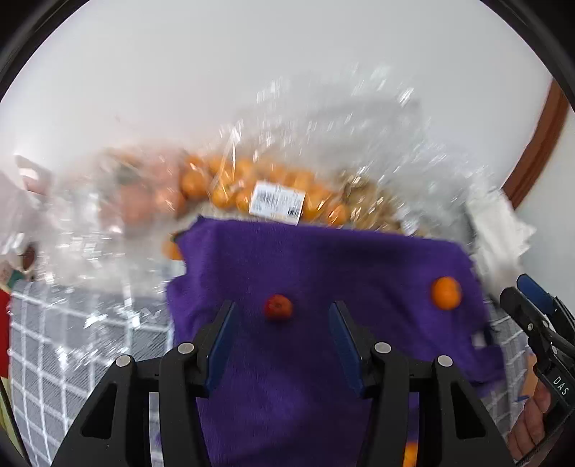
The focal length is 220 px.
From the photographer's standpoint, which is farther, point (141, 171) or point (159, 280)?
point (141, 171)

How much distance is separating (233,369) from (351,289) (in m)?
0.134

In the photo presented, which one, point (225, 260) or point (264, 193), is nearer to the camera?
point (225, 260)

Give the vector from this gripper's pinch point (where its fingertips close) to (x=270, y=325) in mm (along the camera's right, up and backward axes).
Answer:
(-12, -28, -46)

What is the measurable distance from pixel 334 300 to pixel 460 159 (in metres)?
0.290

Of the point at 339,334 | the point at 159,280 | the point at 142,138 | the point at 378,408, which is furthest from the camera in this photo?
the point at 142,138

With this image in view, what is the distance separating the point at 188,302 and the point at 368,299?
16.6 cm

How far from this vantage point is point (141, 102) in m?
0.201

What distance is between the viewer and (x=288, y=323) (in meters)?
0.181

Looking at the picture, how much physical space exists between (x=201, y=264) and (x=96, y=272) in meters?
0.112

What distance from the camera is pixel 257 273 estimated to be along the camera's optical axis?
0.642ft

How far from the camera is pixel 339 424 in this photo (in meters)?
0.134

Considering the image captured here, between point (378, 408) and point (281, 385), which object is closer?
point (378, 408)

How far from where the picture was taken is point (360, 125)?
0.244 m

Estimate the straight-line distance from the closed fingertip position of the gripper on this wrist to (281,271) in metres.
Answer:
0.076

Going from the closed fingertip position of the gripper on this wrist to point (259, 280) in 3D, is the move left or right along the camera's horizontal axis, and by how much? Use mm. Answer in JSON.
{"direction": "left", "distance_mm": 22}

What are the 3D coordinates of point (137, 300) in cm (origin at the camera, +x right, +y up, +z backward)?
(-13.2, -4.5, -16.3)

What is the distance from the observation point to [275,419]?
131 millimetres

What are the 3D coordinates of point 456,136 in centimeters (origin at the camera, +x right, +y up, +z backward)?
(31.8, 20.9, -27.3)

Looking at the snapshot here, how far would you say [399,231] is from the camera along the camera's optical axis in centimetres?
24.4

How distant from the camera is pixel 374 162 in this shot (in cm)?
26.3

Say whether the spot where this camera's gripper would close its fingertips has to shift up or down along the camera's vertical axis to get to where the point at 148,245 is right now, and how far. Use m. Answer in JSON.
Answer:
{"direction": "up", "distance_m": 0.039}

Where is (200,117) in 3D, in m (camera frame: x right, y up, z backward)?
(-0.106, 0.168, -0.229)

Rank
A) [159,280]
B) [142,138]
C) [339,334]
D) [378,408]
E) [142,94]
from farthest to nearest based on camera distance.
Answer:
1. [142,138]
2. [142,94]
3. [159,280]
4. [339,334]
5. [378,408]

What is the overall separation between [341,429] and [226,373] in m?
0.105

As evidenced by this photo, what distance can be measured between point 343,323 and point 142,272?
0.170 meters

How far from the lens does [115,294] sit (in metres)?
0.158
